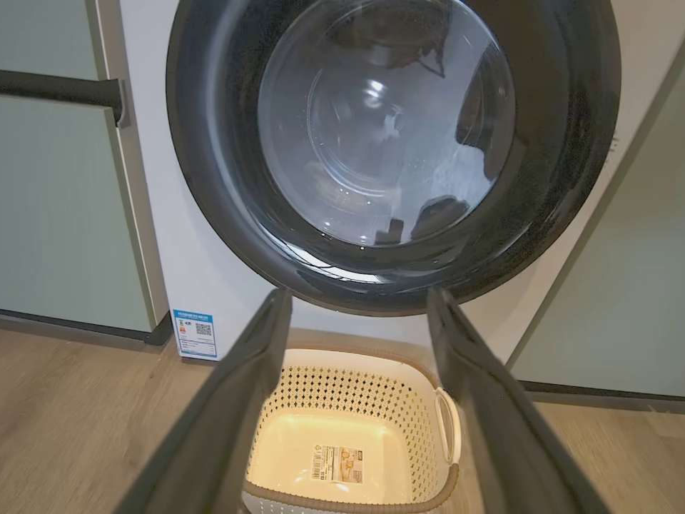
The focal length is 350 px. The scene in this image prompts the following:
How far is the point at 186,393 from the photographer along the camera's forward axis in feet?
2.132

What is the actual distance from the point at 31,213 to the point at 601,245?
0.800m

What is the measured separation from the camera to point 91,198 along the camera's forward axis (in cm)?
48.7

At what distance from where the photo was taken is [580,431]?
0.645 metres

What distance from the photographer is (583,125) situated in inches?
13.13

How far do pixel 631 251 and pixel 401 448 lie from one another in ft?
1.491

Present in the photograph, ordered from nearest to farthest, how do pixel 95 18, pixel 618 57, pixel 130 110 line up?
pixel 618 57 < pixel 95 18 < pixel 130 110

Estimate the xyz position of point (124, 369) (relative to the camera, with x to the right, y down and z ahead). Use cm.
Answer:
(-41.0, 21.2, 68.2)

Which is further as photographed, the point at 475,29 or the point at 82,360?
the point at 82,360

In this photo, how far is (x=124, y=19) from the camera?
0.356 metres

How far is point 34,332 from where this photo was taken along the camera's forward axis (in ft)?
2.395

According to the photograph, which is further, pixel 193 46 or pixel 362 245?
pixel 362 245

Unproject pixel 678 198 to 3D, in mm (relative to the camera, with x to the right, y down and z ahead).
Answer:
(425, -74, 407)

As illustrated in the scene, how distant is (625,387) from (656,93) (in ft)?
1.802

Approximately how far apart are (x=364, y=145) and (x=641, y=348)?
58.3 cm

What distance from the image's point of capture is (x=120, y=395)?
0.634 m

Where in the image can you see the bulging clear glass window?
(394, 135)

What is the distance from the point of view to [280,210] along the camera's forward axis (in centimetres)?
46.4
